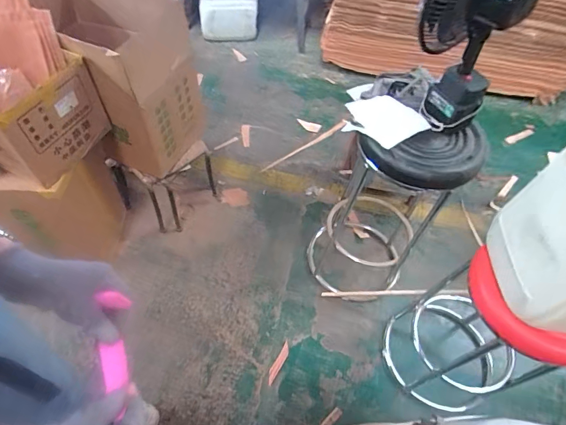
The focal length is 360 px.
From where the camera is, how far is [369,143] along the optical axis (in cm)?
96.7

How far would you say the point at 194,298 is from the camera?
1.414 m

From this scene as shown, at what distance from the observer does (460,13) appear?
807mm

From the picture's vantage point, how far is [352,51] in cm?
232.3

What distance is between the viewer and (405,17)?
2009mm

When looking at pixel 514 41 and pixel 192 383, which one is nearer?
pixel 192 383

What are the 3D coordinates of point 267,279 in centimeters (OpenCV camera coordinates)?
(-7.3, 28.6, 150.4)

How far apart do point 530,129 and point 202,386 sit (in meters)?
2.215

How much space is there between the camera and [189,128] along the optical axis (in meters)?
1.377

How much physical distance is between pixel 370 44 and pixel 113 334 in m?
2.267

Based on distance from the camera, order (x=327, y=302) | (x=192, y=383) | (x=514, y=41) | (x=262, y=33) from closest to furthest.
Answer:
(x=192, y=383), (x=327, y=302), (x=514, y=41), (x=262, y=33)

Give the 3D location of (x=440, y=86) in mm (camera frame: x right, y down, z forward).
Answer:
(381, -306, 968)

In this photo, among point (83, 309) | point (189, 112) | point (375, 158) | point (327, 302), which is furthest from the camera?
point (327, 302)

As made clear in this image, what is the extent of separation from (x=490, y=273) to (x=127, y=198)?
1.402 m

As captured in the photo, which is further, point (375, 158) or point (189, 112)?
point (189, 112)

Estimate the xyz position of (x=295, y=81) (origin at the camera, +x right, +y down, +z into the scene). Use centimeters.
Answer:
(6.3, -84.1, 242.6)

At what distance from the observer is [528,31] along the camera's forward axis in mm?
1965

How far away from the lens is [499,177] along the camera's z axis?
1963mm

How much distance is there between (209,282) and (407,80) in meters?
1.084

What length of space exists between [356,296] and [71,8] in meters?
1.578

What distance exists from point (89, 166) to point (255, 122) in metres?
1.109

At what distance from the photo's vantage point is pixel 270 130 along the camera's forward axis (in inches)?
84.42

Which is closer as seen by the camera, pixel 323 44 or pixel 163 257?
pixel 163 257
